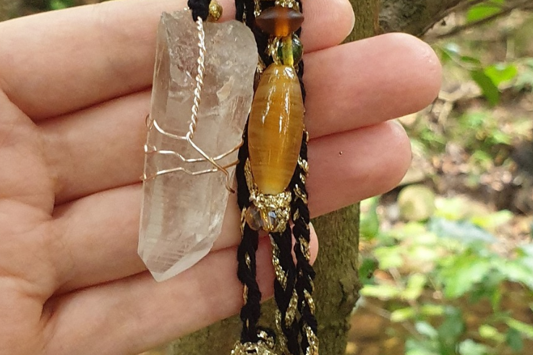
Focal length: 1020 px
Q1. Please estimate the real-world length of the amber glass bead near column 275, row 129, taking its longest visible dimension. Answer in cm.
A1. 2.6 cm

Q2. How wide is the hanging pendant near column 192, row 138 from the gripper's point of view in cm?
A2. 1.9 cm

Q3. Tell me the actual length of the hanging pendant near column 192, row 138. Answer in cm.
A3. 5.5 cm

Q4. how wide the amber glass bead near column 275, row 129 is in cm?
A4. 1.1 cm

